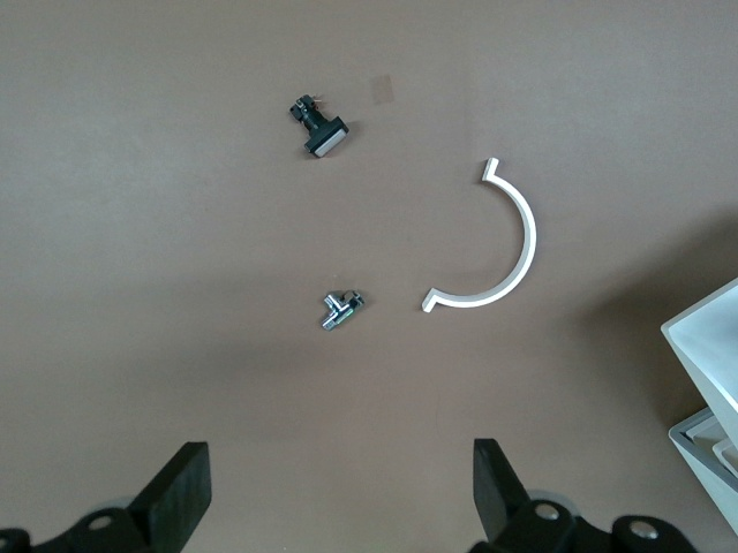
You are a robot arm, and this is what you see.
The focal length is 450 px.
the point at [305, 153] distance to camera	52.0 centimetres
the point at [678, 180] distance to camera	51.2 centimetres
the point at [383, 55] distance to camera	49.4 centimetres
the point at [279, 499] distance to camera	62.2 centimetres
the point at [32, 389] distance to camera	59.8 centimetres
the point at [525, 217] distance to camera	51.2 centimetres
